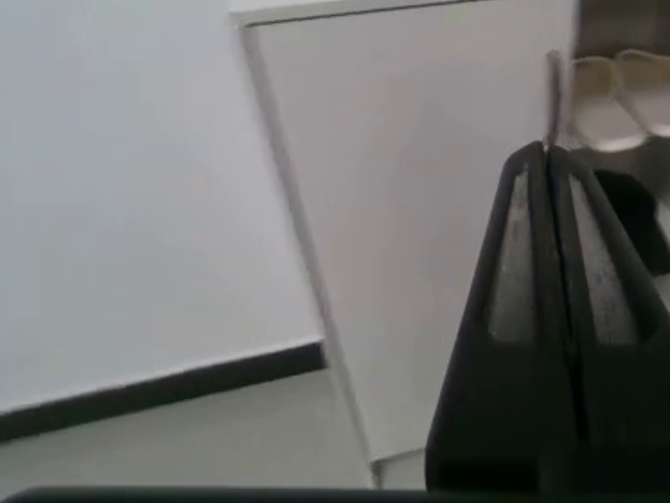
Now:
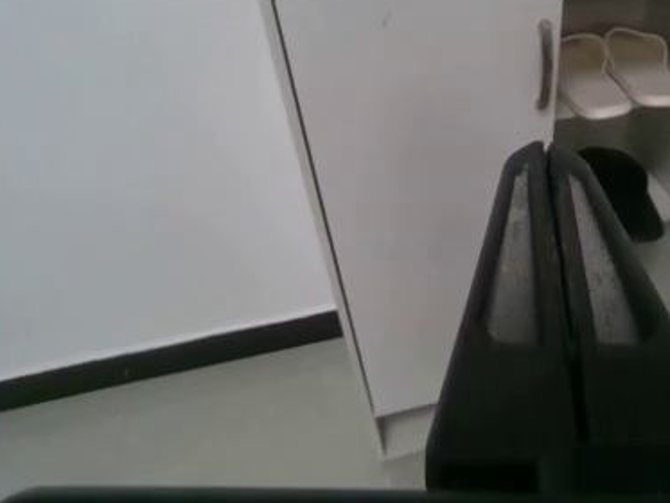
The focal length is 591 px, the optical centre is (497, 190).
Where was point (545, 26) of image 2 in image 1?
[553, 56]
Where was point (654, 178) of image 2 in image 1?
[665, 206]
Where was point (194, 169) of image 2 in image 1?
[180, 196]
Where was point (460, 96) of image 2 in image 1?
[460, 131]
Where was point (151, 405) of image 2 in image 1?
[137, 437]
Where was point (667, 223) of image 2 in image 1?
out of view
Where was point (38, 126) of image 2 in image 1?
[11, 152]
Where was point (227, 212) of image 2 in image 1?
[215, 240]
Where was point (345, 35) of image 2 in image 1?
[332, 68]
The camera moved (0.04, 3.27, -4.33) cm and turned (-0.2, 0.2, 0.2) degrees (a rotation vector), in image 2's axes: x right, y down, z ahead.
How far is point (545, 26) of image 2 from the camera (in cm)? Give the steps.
In image 1: (553, 56)
Lens distortion: small
Without the rotation = (553, 56) rotated by (0.2, -0.2, -0.2) degrees = (550, 54)
Shift in y = 54 - 26 = 28 px
Pixels from centre = 54 - 190 = -136 px
Depth = (focal length * move down - pixels from centre * move ahead) / shift = (591 * 3.27 - (-136) * (-4.33)) / 28 = (1932.57 - 588.88) / 28 = 1343.69 / 28 = 48.0 cm
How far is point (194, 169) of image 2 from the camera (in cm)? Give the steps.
In image 1: (180, 196)
Lens distortion: small
Without the rotation = (180, 196) rotated by (0.2, -0.2, -0.2) degrees = (177, 195)
Shift in y = 195 - 169 = 26 px
Pixels from centre = 195 - 190 = 5 px
Depth = (focal length * move down - pixels from centre * move ahead) / shift = (591 * 3.27 - 5 * (-4.33)) / 26 = (1932.57 - (-21.65)) / 26 = 1954.22 / 26 = 75.2 cm
